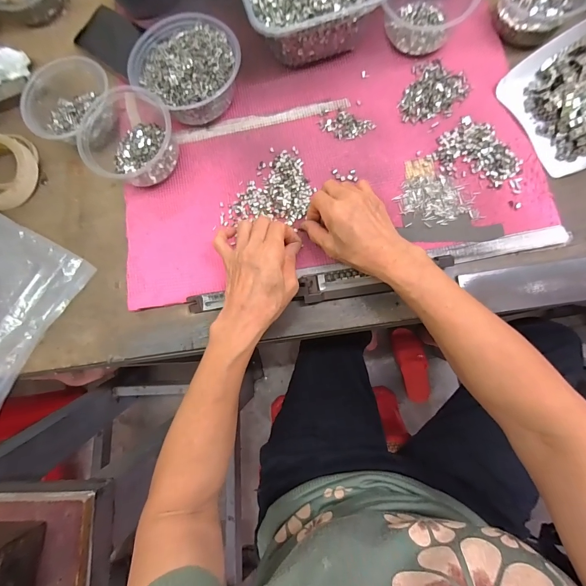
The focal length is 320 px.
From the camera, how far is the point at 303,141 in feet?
1.377

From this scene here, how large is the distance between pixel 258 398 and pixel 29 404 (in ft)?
2.127

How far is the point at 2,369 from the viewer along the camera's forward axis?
39.7 cm

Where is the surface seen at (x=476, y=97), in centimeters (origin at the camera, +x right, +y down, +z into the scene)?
(23.5, -25.0, 41.1)

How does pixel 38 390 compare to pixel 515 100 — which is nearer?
pixel 515 100

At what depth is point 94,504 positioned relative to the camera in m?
0.415

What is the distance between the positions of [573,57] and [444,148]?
0.176 m

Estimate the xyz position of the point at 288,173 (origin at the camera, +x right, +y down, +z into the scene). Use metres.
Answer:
(-0.006, -0.153, 0.411)

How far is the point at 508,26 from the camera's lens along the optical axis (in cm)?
41.1

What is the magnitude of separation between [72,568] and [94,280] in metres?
0.352

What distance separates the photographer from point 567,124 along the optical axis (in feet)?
1.255

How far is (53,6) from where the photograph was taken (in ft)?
1.639

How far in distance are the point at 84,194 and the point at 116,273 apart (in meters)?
0.130

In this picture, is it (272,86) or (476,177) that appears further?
(272,86)

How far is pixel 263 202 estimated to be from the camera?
40.6 centimetres

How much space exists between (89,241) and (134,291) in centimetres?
10.5

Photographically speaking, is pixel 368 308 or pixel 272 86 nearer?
pixel 368 308

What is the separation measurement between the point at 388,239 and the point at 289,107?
255mm

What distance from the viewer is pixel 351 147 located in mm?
414

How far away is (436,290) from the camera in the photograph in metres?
0.308

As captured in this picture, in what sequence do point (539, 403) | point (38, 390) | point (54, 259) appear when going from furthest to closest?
point (38, 390)
point (54, 259)
point (539, 403)

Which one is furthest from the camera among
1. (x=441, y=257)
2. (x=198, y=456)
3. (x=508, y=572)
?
(x=441, y=257)

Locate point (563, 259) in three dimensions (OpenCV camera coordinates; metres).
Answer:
(0.316, -0.039, 0.372)
